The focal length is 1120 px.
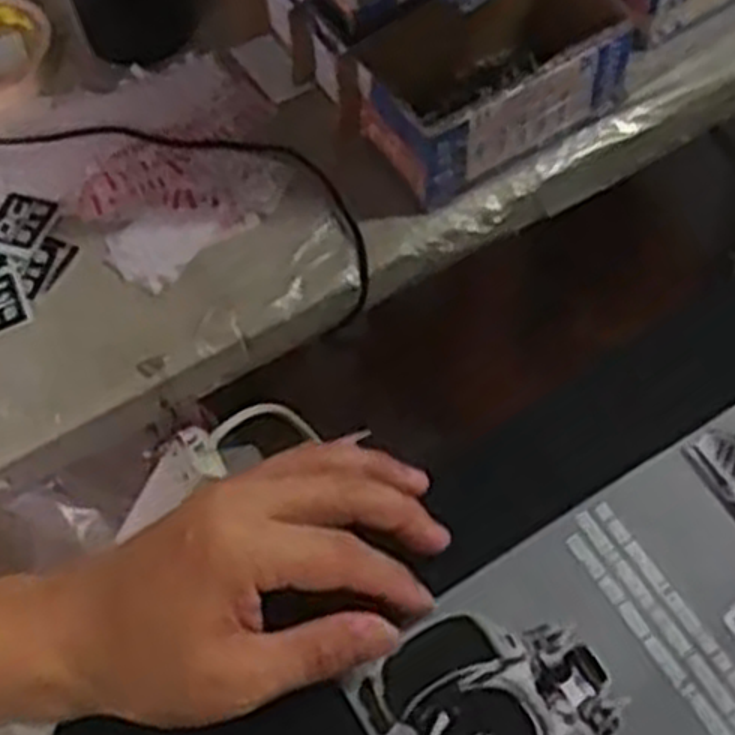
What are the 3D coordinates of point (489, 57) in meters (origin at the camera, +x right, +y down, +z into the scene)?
(0.082, -0.207, 0.739)

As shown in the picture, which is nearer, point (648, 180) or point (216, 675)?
point (216, 675)

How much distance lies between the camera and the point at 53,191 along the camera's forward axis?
0.724 m

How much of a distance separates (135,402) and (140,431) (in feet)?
0.082

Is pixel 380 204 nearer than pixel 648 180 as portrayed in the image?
Yes

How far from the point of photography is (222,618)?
0.397 metres

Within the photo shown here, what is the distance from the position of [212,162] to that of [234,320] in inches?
4.84

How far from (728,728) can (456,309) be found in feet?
3.485

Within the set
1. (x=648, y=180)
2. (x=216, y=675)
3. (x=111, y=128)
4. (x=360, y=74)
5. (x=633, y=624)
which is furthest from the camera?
(x=648, y=180)

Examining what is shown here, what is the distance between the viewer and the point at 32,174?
0.734 metres

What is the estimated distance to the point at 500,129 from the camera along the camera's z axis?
67.3 cm

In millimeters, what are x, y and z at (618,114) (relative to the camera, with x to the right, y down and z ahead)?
(166, -167, 732)

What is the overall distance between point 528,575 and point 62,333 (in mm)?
350

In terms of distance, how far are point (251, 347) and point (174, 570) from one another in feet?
0.983

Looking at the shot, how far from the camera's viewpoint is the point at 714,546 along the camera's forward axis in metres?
0.451

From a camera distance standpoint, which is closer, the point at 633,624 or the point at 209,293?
the point at 633,624

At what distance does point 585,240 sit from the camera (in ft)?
4.599

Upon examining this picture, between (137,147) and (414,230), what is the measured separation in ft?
0.639

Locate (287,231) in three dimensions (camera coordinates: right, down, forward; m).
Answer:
(-0.050, -0.085, 0.699)

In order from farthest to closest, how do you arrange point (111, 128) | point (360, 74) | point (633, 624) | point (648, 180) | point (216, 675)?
point (648, 180), point (111, 128), point (360, 74), point (633, 624), point (216, 675)

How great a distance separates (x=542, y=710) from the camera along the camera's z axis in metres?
0.426

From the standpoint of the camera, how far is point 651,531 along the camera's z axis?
45.7cm

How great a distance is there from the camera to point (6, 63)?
800 millimetres
